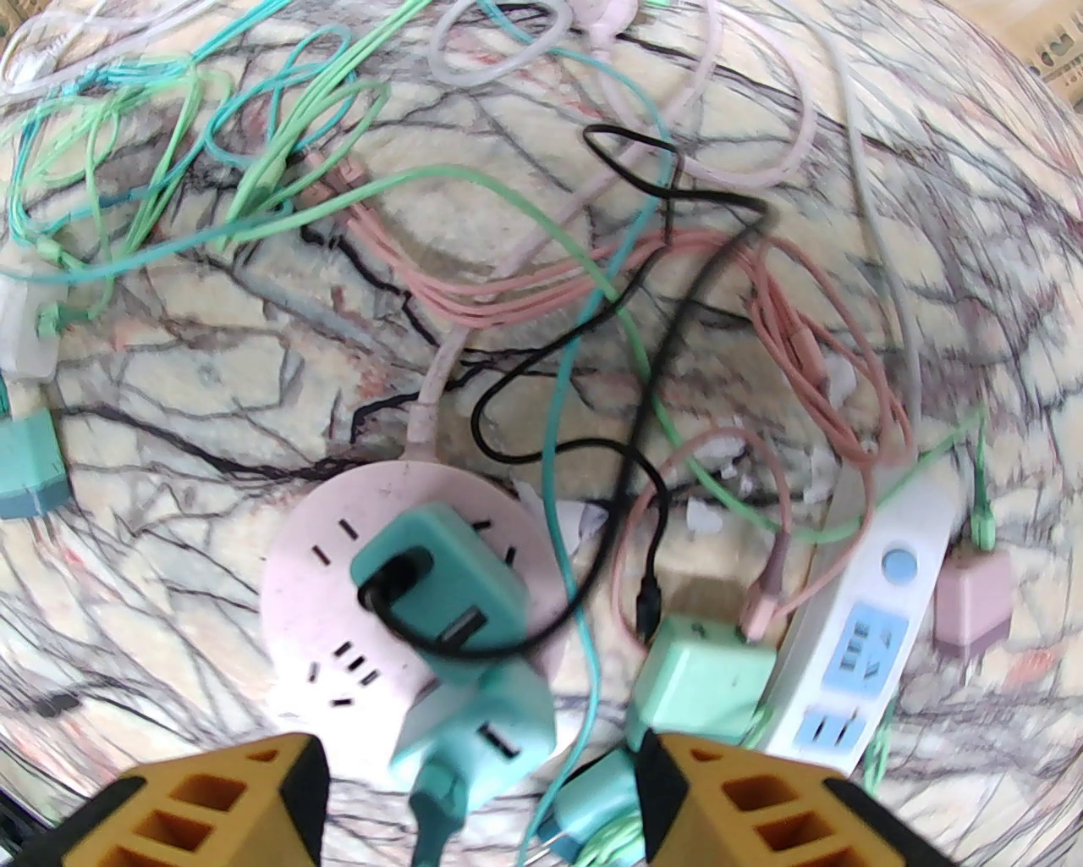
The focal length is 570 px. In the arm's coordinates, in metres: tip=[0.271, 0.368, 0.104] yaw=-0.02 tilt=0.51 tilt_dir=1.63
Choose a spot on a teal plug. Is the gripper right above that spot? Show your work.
Teal plug: pixel (439, 567)
Going straight down, the gripper lands at: (505, 639)
Offset right in the image ≈ -0.017 m
Offset up in the image ≈ 0.019 m
Image right, in the arm's axes = (cos(yaw), sin(yaw)) = (cos(-0.02), sin(-0.02)) = (1.000, -0.020)
Image up, in the arm's axes = (-sin(yaw), cos(yaw)) = (0.020, 1.000)
Move = offset right × image right + offset up × image up = -0.017 × (1.000, -0.020) + 0.019 × (0.020, 1.000) = (-0.017, 0.019) m
Goal = tip + move = (0.271, 0.368) + (-0.017, 0.019) = (0.254, 0.387) m
Length of the move = √((-0.017)² + 0.019²) = 0.025 m
Lined up (within 0.02 m)? 0.025 ≥ 0.02, so no
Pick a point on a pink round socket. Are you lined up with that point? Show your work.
Pink round socket: pixel (313, 593)
Going straight down, the gripper lands at: (505, 639)
Offset right in the image ≈ -0.062 m
Offset up in the image ≈ 0.003 m
Image right, in the arm's axes = (cos(yaw), sin(yaw)) = (cos(-0.02), sin(-0.02)) = (1.000, -0.020)
Image up, in the arm's axes = (-sin(yaw), cos(yaw)) = (0.020, 1.000)
Move = offset right × image right + offset up × image up = -0.062 × (1.000, -0.020) + 0.003 × (0.020, 1.000) = (-0.062, 0.004) m
Goal = tip + move = (0.271, 0.368) + (-0.062, 0.004) = (0.209, 0.372) m
Length of the move = √((-0.062)² + 0.004²) = 0.062 m
Lined up (within 0.02 m)? 0.062 ≥ 0.02, so no
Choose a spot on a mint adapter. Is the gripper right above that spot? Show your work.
Mint adapter: pixel (702, 685)
Going straight down, the gripper lands at: (505, 639)
Offset right in the image ≈ 0.064 m
Offset up in the image ≈ -0.029 m
Image right, in the arm's axes = (cos(yaw), sin(yaw)) = (cos(-0.02), sin(-0.02)) = (1.000, -0.020)
Image up, in the arm's axes = (-sin(yaw), cos(yaw)) = (0.020, 1.000)
Move = offset right × image right + offset up × image up = 0.064 × (1.000, -0.020) + (-0.029) × (0.020, 1.000) = (0.063, -0.030) m
Goal = tip + move = (0.271, 0.368) + (0.063, -0.030) = (0.334, 0.338) m
Length of the move = √(0.063² + (-0.030)²) = 0.070 m
Lined up (within 0.02 m)? 0.070 ≥ 0.02, so no
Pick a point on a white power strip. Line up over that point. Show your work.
White power strip: pixel (880, 618)
Going straight down, the gripper lands at: (505, 639)
Offset right in the image ≈ 0.136 m
Offset up in the image ≈ -0.014 m, ignoring height (the point only appears above the landing spot because of the viewpoint)
Image right, in the arm's axes = (cos(yaw), sin(yaw)) = (cos(-0.02), sin(-0.02)) = (1.000, -0.020)
Image up, in the arm's axes = (-sin(yaw), cos(yaw)) = (0.020, 1.000)
Move = offset right × image right + offset up × image up = 0.136 × (1.000, -0.020) + (-0.014) × (0.020, 1.000) = (0.136, -0.017) m
Goal = tip + move = (0.271, 0.368) + (0.136, -0.017) = (0.407, 0.351) m
Length of the move = √(0.136² + (-0.017)²) = 0.137 m
Lined up before moving (within 0.02 m)? 0.137 ≥ 0.02, so no
